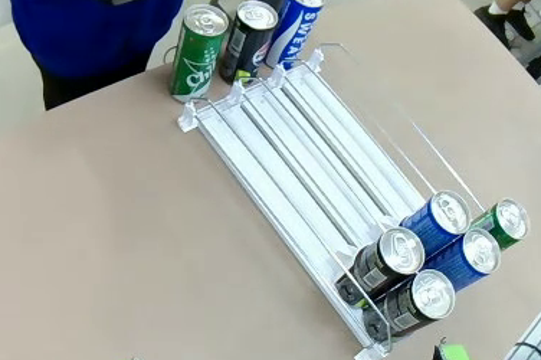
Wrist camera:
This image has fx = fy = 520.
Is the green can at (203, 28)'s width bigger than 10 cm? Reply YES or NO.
NO

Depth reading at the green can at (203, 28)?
About 56.2 cm

